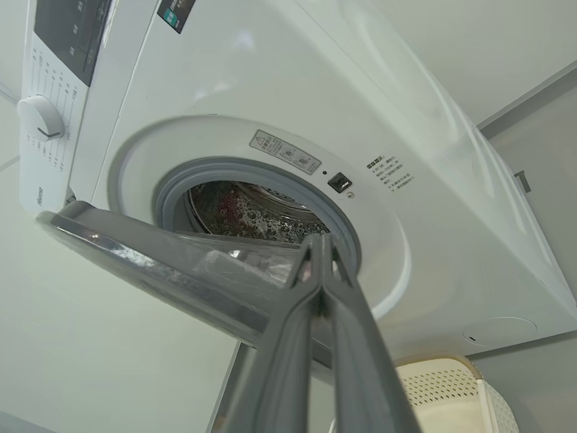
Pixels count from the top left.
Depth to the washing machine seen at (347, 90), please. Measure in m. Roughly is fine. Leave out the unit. 0.22
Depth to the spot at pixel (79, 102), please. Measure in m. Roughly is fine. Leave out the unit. 0.32
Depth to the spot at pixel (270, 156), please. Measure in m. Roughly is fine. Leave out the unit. 0.31
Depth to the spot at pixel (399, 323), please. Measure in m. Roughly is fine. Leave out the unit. 0.44
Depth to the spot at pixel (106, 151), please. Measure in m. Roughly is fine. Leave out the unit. 0.35
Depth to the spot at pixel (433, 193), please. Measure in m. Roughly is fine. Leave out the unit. 0.27
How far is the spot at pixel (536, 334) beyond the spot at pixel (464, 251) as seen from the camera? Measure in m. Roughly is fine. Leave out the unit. 0.07
